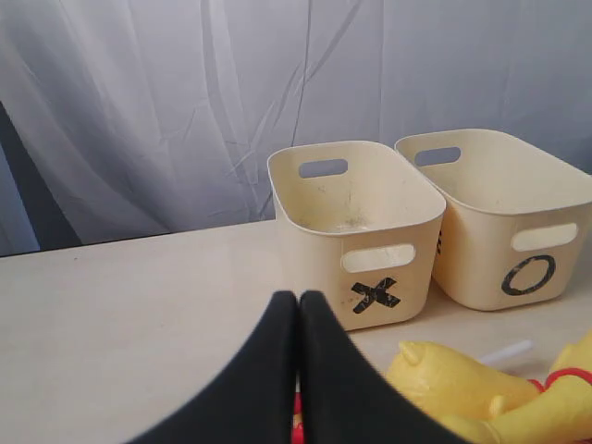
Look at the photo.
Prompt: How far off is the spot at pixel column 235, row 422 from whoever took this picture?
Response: 62 millimetres

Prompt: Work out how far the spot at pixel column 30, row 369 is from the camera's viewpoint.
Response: 496 millimetres

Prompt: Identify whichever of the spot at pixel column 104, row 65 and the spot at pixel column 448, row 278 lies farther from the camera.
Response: the spot at pixel column 104, row 65

